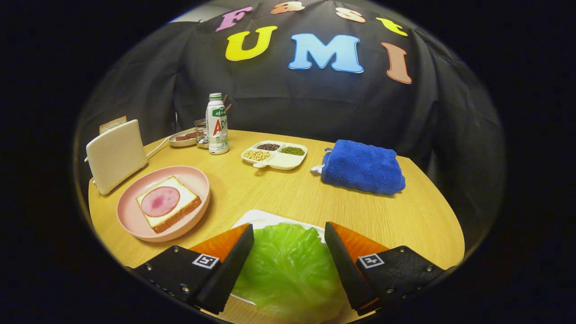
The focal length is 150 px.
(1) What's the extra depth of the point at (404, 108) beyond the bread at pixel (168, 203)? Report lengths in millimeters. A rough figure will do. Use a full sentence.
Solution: The depth gap between the bread at pixel (168, 203) and the farther point at (404, 108) is 348 mm.
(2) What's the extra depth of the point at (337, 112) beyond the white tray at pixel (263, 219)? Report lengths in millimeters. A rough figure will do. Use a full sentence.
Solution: The depth gap between the white tray at pixel (263, 219) and the farther point at (337, 112) is 437 mm.
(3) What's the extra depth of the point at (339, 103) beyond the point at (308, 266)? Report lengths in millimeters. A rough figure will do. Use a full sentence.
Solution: The depth gap between the point at (308, 266) and the farther point at (339, 103) is 498 mm.
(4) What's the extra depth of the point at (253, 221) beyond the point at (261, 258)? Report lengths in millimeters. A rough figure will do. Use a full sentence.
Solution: The depth gap between the point at (261, 258) and the farther point at (253, 221) is 76 mm.
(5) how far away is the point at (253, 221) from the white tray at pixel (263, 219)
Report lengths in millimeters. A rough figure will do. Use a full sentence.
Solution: The distance from the white tray at pixel (263, 219) to the point at (253, 221) is 15 mm.
